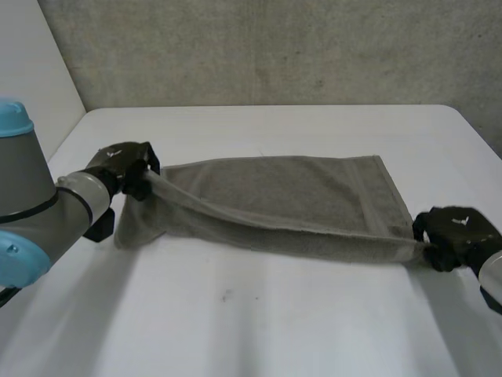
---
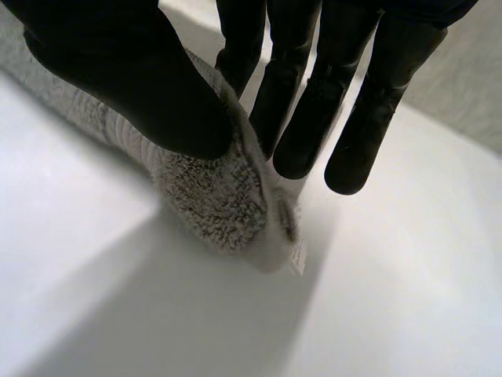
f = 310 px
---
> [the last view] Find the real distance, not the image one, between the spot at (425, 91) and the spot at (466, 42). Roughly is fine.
10 cm
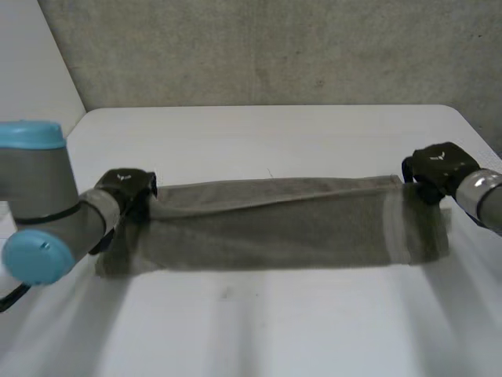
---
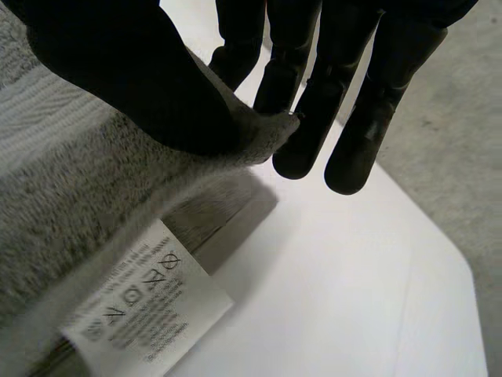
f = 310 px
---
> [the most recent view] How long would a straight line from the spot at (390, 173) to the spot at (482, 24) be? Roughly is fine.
26 cm
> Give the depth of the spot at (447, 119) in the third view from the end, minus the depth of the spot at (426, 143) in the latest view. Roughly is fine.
8 cm
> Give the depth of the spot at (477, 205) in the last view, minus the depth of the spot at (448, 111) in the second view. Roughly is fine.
-9 cm
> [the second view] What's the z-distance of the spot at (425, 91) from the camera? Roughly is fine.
62 cm
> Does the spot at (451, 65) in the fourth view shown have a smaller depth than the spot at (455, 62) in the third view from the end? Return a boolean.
true
